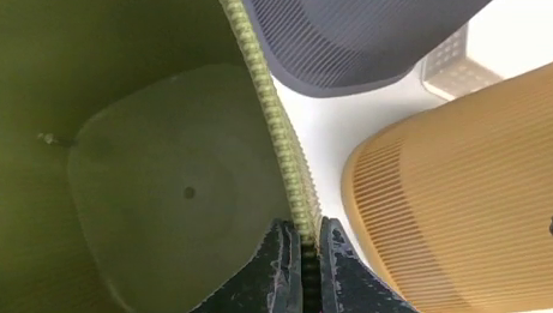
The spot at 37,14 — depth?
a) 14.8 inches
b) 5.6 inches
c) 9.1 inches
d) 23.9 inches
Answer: c
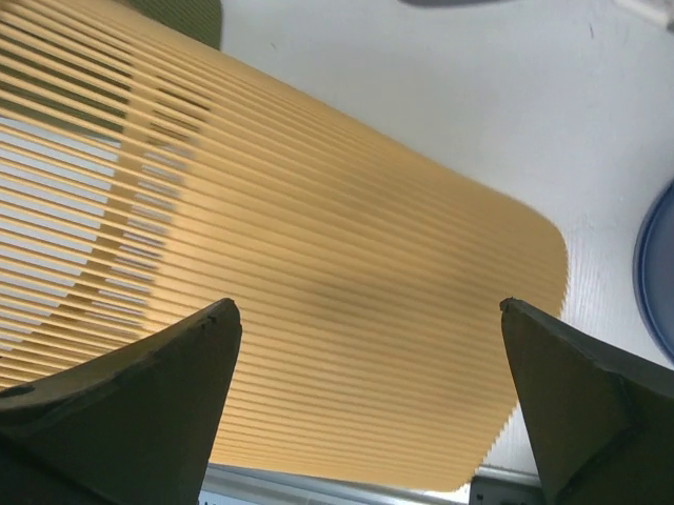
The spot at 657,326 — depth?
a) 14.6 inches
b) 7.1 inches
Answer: a
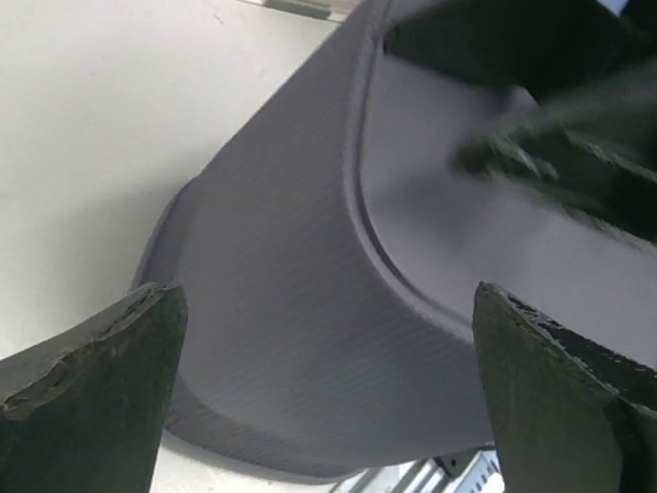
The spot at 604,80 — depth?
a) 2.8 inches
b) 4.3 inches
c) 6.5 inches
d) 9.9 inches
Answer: d
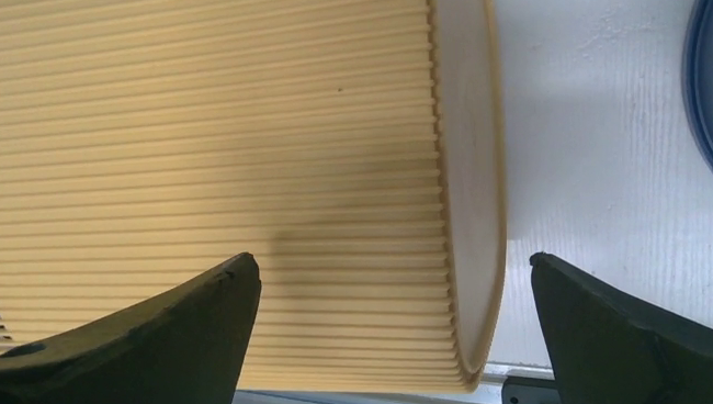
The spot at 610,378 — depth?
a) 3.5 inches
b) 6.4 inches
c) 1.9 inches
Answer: a
